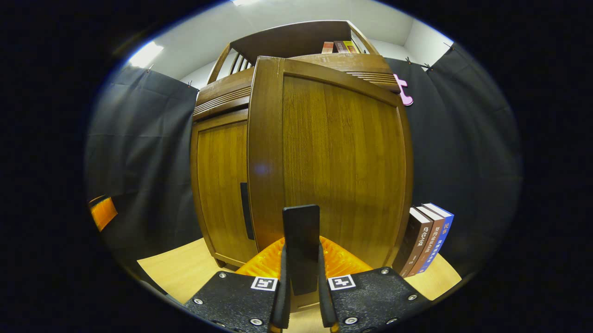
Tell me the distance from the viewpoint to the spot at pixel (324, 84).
0.182 m
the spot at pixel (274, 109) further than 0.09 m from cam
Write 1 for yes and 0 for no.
1
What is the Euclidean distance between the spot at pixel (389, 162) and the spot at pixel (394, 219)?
0.132 m
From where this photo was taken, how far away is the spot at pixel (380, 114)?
0.212 m
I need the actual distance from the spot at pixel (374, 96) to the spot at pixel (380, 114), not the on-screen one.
0.037 m
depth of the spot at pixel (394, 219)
0.233 m
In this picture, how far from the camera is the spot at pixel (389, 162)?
0.220 m
